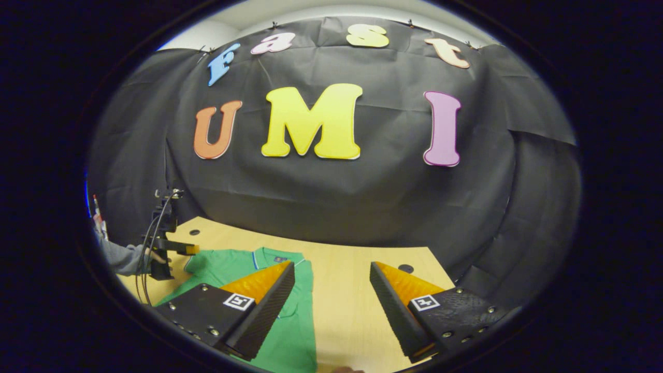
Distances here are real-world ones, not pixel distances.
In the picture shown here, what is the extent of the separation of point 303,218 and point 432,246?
1.768 ft

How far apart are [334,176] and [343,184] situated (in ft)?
0.129

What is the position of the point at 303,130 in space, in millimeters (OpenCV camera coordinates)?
(-100, -232, 525)

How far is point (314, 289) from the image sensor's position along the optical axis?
364 mm

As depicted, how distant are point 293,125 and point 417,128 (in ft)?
1.383

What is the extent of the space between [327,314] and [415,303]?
13.38 inches

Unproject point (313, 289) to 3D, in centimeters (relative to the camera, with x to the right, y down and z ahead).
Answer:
(-5.2, 29.7, 36.4)

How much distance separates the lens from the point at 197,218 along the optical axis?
0.649m

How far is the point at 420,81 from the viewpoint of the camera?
428mm

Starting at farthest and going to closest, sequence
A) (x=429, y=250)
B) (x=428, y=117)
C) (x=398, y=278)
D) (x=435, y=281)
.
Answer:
(x=429, y=250)
(x=428, y=117)
(x=435, y=281)
(x=398, y=278)

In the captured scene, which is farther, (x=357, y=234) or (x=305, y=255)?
(x=357, y=234)

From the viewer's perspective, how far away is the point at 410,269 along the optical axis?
1.429ft

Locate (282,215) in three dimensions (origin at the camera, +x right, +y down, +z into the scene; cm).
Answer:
(-19.3, 10.4, 59.8)

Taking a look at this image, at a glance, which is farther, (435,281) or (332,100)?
(332,100)

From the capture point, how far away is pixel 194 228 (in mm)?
558

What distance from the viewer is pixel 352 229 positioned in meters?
0.583

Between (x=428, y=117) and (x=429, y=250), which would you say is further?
(x=429, y=250)

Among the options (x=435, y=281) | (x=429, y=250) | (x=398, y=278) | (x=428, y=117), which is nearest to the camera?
(x=398, y=278)

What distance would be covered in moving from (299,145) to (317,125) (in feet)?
0.327

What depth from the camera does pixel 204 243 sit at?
1.555ft

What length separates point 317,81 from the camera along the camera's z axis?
48.3cm

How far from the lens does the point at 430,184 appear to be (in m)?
0.499

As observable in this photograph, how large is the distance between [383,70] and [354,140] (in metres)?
0.359
